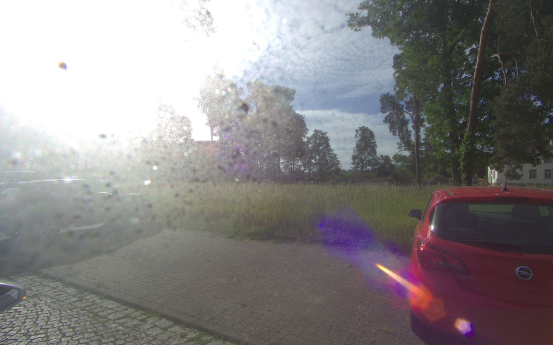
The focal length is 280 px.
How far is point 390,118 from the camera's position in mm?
44685

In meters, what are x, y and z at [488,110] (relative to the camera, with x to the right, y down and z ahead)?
(15.22, -4.67, 20.32)

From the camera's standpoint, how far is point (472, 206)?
8.58 ft

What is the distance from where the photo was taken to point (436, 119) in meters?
25.7

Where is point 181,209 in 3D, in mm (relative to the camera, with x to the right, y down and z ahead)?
(-3565, 1130, 10509)

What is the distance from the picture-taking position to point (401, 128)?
143 ft

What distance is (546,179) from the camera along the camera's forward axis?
2813 inches

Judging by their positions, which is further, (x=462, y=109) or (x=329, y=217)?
(x=462, y=109)

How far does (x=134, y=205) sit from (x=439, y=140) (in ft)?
85.9

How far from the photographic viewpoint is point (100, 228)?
30.4 feet

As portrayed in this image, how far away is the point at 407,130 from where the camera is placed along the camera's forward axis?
4340cm

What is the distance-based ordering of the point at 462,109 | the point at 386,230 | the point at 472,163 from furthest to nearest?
the point at 462,109
the point at 472,163
the point at 386,230

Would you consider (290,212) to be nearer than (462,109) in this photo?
Yes

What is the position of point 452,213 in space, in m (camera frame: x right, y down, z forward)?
(1.74, 0.34, 2.81)

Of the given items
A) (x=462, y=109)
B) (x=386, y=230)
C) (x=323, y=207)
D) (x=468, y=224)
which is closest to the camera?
(x=468, y=224)

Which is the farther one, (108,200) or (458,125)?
(458,125)

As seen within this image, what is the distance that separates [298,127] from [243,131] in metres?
20.1

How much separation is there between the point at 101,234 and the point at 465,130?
90.3ft

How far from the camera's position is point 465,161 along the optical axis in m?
21.3

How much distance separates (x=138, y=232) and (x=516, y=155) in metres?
20.7

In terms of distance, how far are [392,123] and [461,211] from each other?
1790 inches

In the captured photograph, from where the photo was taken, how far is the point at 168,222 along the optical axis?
9641 mm

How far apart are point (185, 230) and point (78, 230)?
10.8 feet
